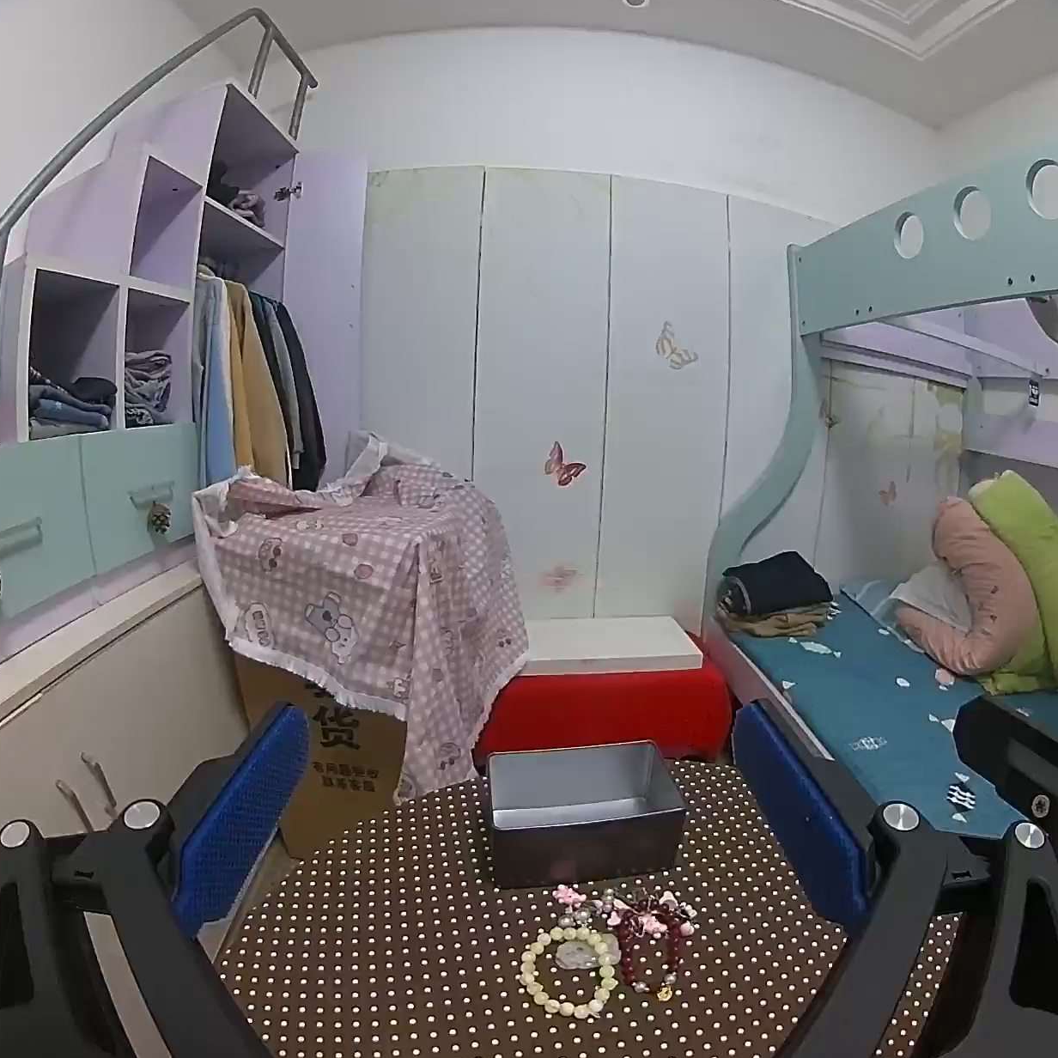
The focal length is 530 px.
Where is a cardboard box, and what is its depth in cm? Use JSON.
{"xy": [349, 781], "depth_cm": 104.9}
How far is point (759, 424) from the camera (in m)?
1.604
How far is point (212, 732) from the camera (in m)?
0.890
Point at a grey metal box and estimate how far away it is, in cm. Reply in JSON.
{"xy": [606, 800], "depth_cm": 44.7}
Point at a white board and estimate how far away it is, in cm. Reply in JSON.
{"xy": [544, 242], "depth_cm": 145.2}
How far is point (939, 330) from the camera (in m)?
1.106
